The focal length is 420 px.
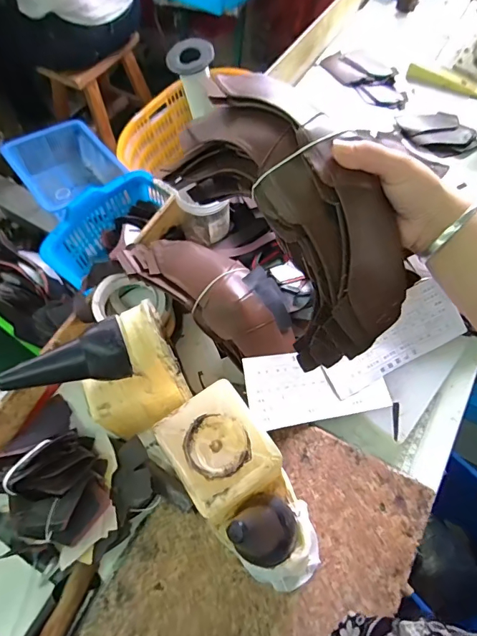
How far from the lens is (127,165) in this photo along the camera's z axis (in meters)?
1.431

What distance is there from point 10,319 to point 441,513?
4.445 ft

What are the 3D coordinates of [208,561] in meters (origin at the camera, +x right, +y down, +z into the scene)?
(-0.036, 0.287, 0.497)

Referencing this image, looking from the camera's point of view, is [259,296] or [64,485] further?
[259,296]

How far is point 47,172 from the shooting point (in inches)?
59.02

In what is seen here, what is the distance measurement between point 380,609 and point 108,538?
0.316 metres

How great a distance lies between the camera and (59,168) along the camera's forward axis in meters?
1.519

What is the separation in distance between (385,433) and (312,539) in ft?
0.558

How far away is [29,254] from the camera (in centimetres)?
131.9

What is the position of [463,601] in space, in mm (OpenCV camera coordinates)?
(520, 654, 974)

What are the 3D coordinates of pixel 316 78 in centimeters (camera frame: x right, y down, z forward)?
(17.0, -52.3, 92.1)

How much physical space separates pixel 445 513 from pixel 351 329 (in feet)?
3.008

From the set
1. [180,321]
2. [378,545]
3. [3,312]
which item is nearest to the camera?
[378,545]

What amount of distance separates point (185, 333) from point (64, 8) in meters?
1.197

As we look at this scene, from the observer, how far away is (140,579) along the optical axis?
1.618 feet

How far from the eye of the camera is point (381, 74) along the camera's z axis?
3.058 ft

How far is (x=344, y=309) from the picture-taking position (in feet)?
1.087

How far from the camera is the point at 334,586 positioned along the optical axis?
0.484 meters

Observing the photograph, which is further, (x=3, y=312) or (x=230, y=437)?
(x=3, y=312)

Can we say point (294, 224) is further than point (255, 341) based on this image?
No

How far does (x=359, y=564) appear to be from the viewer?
49.3 cm

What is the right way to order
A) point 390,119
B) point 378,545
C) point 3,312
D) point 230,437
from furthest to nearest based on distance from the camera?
point 3,312, point 390,119, point 378,545, point 230,437

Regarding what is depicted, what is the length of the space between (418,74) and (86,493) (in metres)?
1.034
